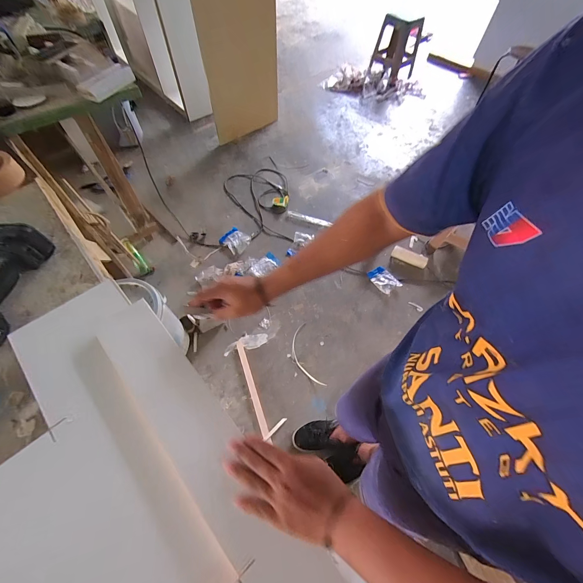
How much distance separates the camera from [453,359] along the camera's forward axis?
0.948ft

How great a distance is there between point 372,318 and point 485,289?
1.309 meters

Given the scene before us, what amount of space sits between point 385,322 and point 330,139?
1.680 m

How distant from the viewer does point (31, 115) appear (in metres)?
0.816

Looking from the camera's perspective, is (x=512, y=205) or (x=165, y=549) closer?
(x=512, y=205)

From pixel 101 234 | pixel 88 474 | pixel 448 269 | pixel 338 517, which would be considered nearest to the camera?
pixel 338 517

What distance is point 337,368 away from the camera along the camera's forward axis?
50.83 inches

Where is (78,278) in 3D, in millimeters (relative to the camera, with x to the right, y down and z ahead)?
(-443, -28, 581)

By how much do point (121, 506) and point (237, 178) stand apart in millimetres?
2001

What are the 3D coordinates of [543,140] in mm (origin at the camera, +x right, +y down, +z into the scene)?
(177, -106, 196)

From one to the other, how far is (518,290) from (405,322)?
4.382 ft

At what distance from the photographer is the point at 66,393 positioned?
0.432 m

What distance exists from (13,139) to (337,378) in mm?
1421

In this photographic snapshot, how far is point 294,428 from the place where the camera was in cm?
116.8

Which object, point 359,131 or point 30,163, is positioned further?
point 359,131

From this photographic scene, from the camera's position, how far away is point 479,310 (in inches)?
9.46

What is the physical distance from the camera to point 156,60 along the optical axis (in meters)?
2.036

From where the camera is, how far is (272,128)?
224.9 centimetres

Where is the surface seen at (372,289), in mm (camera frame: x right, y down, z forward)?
(461, -10, 1581)

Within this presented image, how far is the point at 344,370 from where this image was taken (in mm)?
1281

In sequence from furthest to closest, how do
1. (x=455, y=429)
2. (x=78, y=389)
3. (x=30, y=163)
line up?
1. (x=30, y=163)
2. (x=78, y=389)
3. (x=455, y=429)

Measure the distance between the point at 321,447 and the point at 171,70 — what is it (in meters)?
2.746
